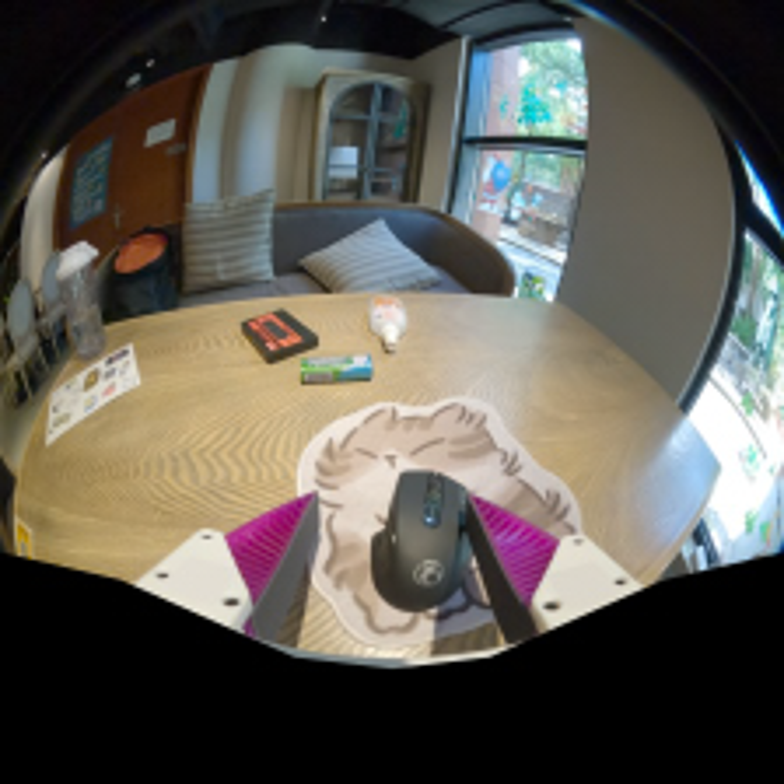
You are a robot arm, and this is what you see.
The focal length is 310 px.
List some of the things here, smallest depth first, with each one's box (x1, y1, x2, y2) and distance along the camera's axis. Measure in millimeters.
1. cat-shaped mouse pad: [298, 399, 581, 648], 274 mm
2. green and blue box: [301, 354, 374, 385], 361 mm
3. black and red box: [242, 308, 318, 364], 412 mm
4. clear plastic bottle: [368, 294, 406, 354], 470 mm
5. striped pillow: [182, 189, 276, 294], 1045 mm
6. striped pillow: [301, 220, 441, 294], 1180 mm
7. brown leather sofa: [178, 203, 514, 308], 1291 mm

